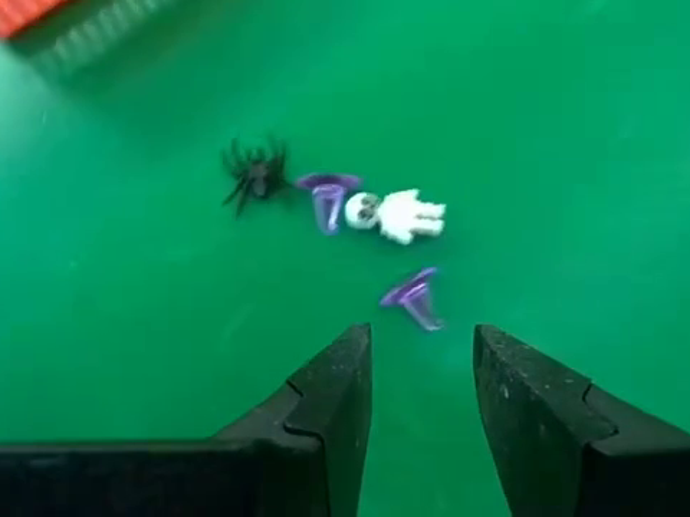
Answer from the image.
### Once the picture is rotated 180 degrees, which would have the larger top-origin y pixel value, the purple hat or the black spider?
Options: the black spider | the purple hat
the black spider

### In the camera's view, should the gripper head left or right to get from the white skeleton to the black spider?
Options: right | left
left

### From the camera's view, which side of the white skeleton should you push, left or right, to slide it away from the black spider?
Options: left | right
left

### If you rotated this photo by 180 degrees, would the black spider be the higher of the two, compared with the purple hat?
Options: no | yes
no

